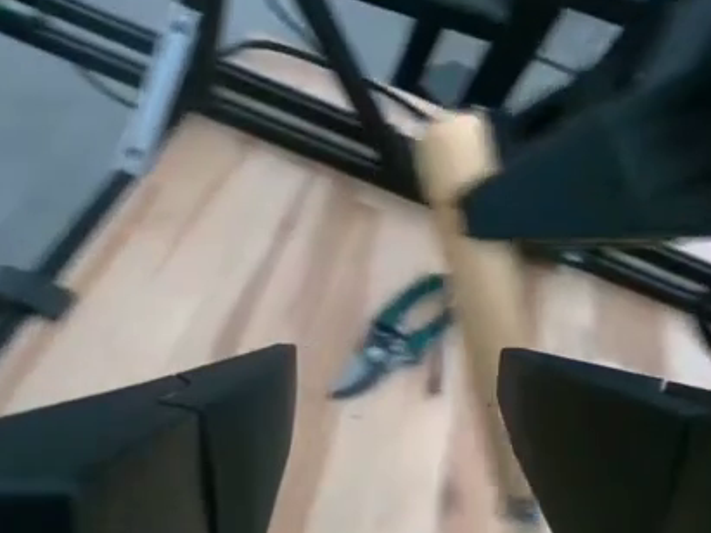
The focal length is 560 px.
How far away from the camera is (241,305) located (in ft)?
1.468

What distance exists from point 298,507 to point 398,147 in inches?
13.39

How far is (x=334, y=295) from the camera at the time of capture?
1.579ft

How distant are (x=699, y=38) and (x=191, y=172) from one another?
0.458 m

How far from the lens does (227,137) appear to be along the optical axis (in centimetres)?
55.5

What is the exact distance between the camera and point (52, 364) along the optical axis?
37.8cm

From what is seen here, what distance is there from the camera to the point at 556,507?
3.38 inches

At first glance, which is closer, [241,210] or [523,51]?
[241,210]

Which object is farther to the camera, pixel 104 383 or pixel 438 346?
pixel 438 346

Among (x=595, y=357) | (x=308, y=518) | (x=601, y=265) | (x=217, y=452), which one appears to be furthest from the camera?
(x=601, y=265)

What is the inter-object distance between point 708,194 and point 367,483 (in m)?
0.332

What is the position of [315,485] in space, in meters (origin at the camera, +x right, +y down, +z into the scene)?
(-0.027, 0.151, 0.382)

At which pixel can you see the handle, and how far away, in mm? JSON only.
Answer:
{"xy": [473, 289], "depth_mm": 128}

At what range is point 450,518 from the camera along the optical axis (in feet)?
1.297

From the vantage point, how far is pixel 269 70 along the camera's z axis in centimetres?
61.7

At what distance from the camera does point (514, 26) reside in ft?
2.554

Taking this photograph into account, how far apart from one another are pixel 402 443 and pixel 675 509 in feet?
1.215

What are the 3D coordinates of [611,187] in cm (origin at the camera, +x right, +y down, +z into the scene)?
(5.3, -1.6, 11.7)
